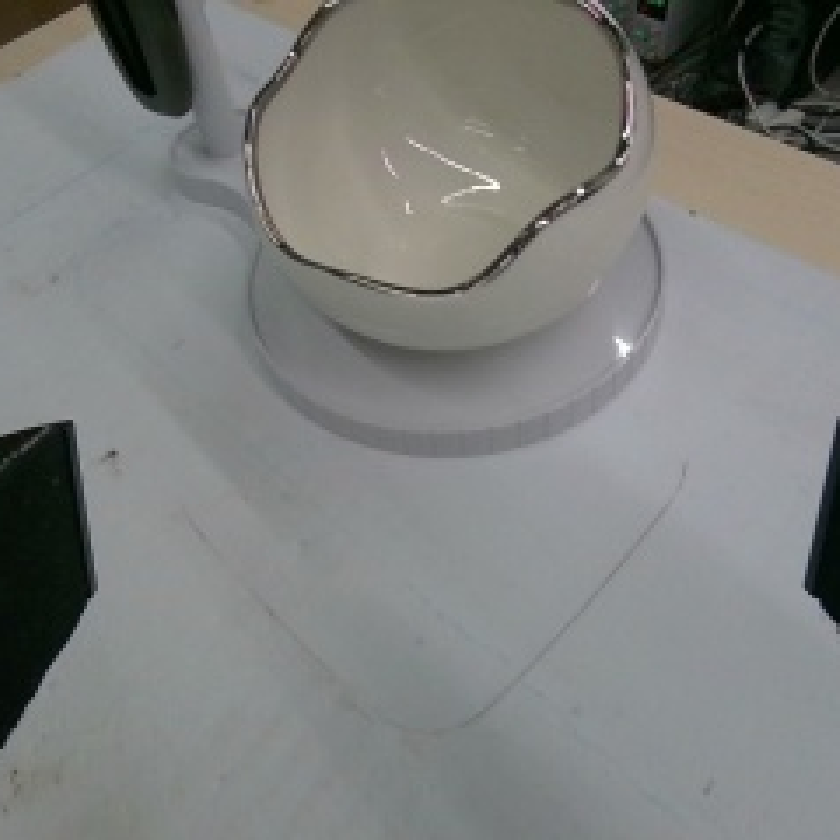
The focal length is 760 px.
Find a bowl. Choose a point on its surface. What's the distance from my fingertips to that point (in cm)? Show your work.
Where the fingertips would meet: at (426, 463), depth ≈ 11.2 cm
Bowl: at (446, 131), depth ≈ 29.8 cm
Forward = object depth − fingertip depth = 29.8 − 11.2 = 18.6 cm
Right of the fingertips ≈ 2.2 cm
Down from the fingertips ≈ -11.9 cm
Distance = √(forward² + right² + down²) = √(18.6² + 2.2² + (-11.9)²) = 22.2 cm
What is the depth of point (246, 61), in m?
0.448
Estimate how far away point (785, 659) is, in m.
0.216
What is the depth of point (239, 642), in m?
0.242
